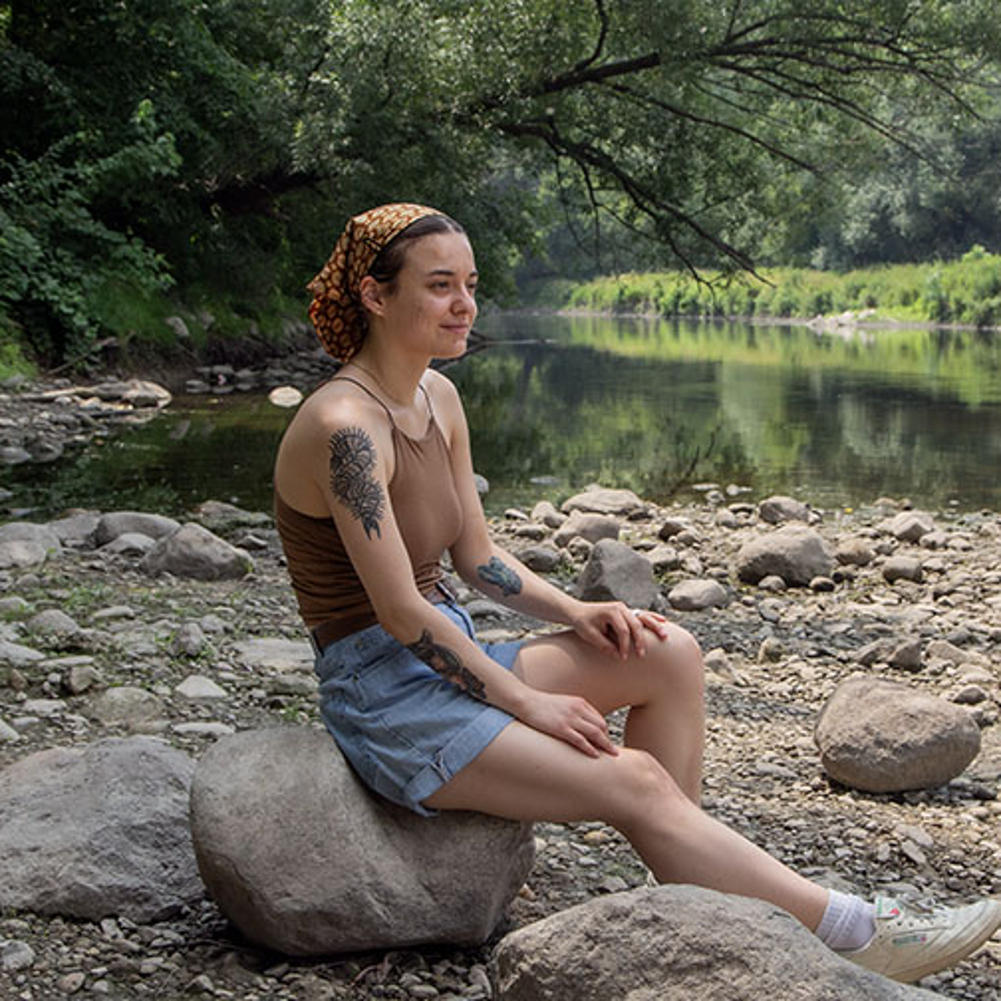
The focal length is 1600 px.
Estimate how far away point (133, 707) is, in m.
5.117
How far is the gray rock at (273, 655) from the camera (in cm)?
595.7
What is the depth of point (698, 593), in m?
8.203
